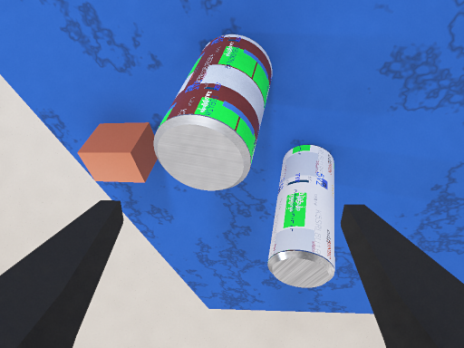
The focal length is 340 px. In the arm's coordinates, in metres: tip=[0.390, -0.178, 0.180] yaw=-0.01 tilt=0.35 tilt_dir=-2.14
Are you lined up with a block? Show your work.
Block: at (120, 152)
Going straight down, the gripper lands at: (283, 13)
Offset right in the image ≈ -0.144 m
Offset up in the image ≈ -0.128 m
Image right, in the arm's axes = (cos(yaw), sin(yaw)) = (cos(-0.01), sin(-0.01)) = (1.000, -0.010)
Image up, in the arm's axes = (-sin(yaw), cos(yaw)) = (0.010, 1.000)
Move = offset right × image right + offset up × image up = -0.144 × (1.000, -0.010) + (-0.128) × (0.010, 1.000) = (-0.145, -0.127) m
New position = tip + move = (0.390, -0.178) + (-0.145, -0.127) = (0.245, -0.305) m
Distance to move = √((-0.145)² + (-0.127)²) = 0.193 m
Lined up (within 0.02 m)? 0.193 ≥ 0.02, so no
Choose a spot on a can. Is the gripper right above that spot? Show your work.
Can: at (217, 115)
Going straight down, the gripper lands at: (283, 13)
Offset right in the image ≈ -0.027 m
Offset up in the image ≈ -0.019 m
Image right, in the arm's axes = (cos(yaw), sin(yaw)) = (cos(-0.01), sin(-0.01)) = (1.000, -0.010)
Image up, in the arm's axes = (-sin(yaw), cos(yaw)) = (0.010, 1.000)
Move = offset right × image right + offset up × image up = -0.027 × (1.000, -0.010) + (-0.019) × (0.010, 1.000) = (-0.027, -0.019) m
New position = tip + move = (0.390, -0.178) + (-0.027, -0.019) = (0.363, -0.197) m
Distance to move = √((-0.027)² + (-0.019)²) = 0.033 m
Lined up (within 0.02 m)? 0.033 ≥ 0.02, so no
